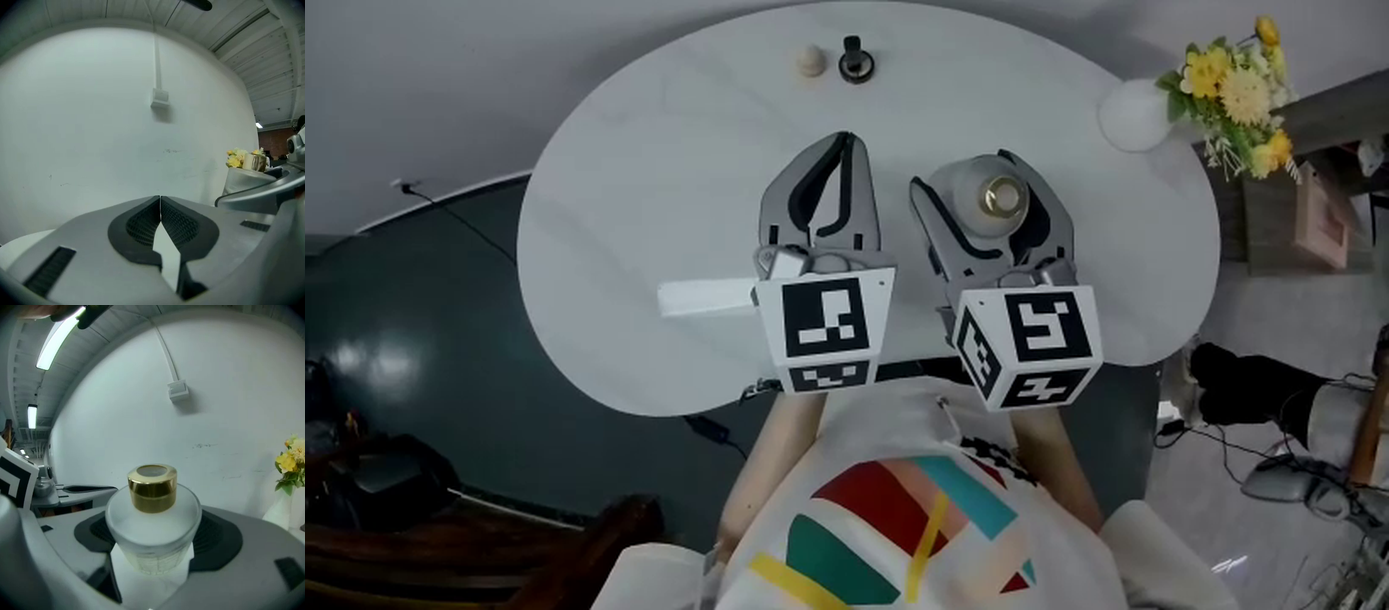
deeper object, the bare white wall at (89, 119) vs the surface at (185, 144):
the surface at (185, 144)
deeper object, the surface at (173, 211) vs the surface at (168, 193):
the surface at (168, 193)
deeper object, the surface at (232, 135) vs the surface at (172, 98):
the surface at (232, 135)
